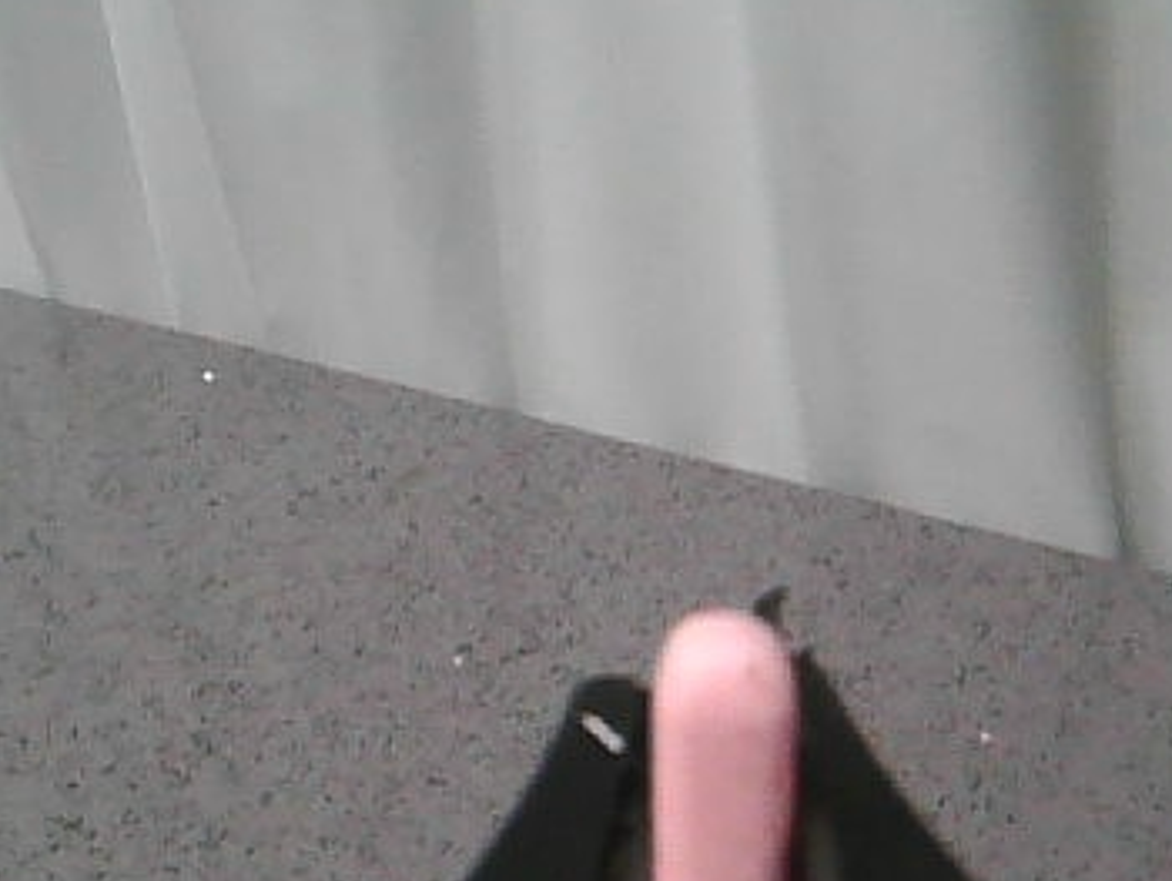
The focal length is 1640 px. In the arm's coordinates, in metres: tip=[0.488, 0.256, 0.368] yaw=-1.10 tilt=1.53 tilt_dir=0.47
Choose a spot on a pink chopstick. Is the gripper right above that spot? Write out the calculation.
Pink chopstick: at (724, 855)
Spot straight below the gripper: below the image
Offset right in the image ~ 0.001 m
Offset up in the image ~ -0.025 m (measured in the arm's xy plane; from this camera angle, the point appears above the landing spot)
Image right, in the arm's axes = (cos(yaw), sin(yaw)) = (cos(-1.10), sin(-1.10)) = (0.454, -0.891)
Image up, in the arm's axes = (-sin(yaw), cos(yaw)) = (0.891, 0.454)
Move = offset right * image right + offset up * image up = 0.001 * (0.454, -0.891) + (-0.025) * (0.891, 0.454) = (-0.022, -0.012) m
New position = tip + move = (0.488, 0.256) + (-0.022, -0.012) = (0.466, 0.244) m
Distance to move = sqrt((-0.022)**2 + (-0.012)**2) = 0.025 m
Lined up (within 0.02 m)? 0.025 >= 0.02, so no
